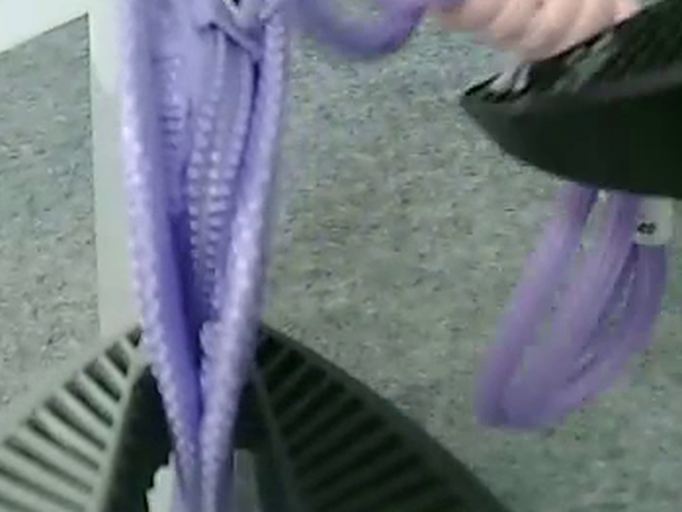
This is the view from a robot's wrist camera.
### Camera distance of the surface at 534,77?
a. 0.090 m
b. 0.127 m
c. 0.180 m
b

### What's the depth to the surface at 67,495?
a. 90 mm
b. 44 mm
a

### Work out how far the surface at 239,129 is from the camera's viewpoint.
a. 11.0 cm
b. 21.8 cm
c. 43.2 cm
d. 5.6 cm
a

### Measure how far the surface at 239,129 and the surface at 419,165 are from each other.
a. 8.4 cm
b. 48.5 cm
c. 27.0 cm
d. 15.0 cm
c

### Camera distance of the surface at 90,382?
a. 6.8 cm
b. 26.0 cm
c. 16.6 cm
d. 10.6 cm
d

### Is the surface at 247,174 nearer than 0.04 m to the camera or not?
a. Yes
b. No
b

